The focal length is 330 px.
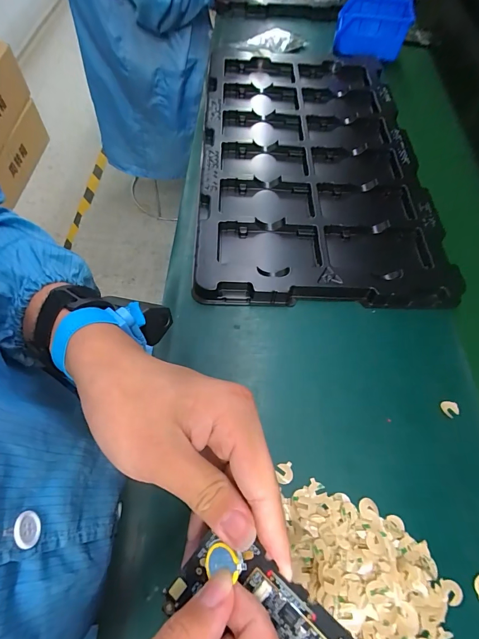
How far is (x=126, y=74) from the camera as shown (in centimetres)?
90.2

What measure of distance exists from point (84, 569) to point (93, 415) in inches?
6.13

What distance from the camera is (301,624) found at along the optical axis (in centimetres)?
15.9

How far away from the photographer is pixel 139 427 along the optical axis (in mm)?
170

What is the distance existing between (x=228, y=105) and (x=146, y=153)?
2.151ft

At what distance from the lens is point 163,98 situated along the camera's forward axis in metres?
0.95

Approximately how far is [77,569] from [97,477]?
0.202 feet

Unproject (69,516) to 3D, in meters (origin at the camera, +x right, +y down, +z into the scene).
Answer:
(-0.121, 0.141, 0.237)

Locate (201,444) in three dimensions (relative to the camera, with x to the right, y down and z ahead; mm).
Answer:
(-21, 67, 179)

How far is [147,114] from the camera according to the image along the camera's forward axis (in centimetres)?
100.8

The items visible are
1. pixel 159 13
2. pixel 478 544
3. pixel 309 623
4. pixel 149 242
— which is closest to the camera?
pixel 309 623

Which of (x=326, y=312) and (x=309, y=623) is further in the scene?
(x=326, y=312)

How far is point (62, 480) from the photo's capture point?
0.766ft

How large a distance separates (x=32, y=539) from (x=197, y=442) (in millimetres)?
123

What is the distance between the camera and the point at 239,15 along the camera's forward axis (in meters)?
0.73

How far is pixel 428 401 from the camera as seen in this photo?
0.35 metres

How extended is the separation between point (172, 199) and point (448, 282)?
1341 millimetres

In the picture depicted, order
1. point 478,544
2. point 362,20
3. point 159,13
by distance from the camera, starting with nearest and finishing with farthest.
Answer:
1. point 478,544
2. point 362,20
3. point 159,13

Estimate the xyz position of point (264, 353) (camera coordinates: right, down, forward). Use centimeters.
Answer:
(2.8, 3.8, 37.5)

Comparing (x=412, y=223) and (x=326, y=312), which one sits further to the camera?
(x=412, y=223)

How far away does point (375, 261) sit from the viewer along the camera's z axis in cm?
43.9

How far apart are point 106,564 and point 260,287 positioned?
0.30 meters

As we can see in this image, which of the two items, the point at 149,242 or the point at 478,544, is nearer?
the point at 478,544
